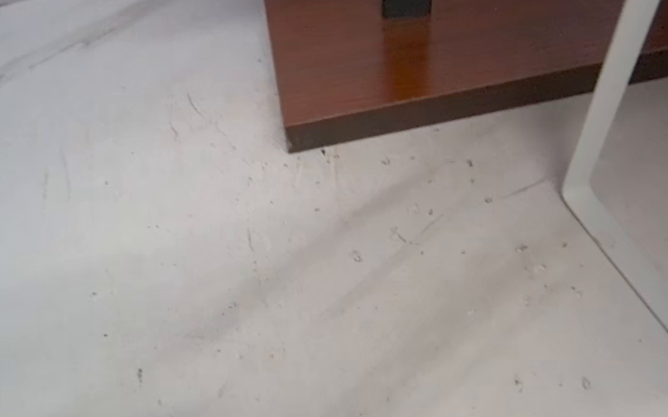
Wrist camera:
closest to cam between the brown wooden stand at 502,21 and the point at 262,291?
the point at 262,291
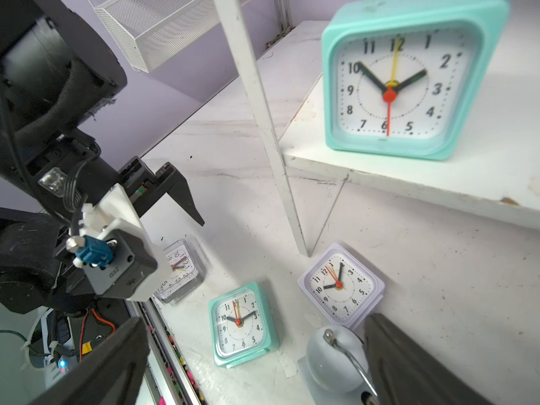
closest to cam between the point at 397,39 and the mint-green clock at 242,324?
the point at 397,39
